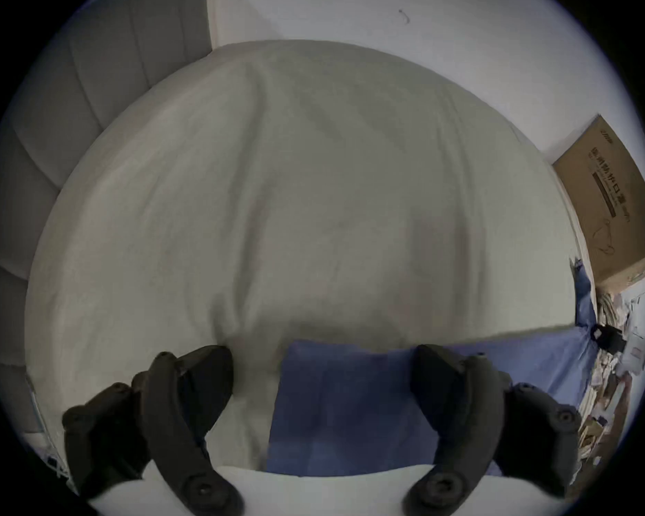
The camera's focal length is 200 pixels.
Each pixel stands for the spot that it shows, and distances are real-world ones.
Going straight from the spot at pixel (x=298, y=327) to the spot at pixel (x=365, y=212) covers seventy-six millimetres.
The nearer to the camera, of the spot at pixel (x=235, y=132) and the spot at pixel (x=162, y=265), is the spot at pixel (x=162, y=265).
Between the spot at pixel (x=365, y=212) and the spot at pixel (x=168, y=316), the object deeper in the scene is the spot at pixel (x=365, y=212).
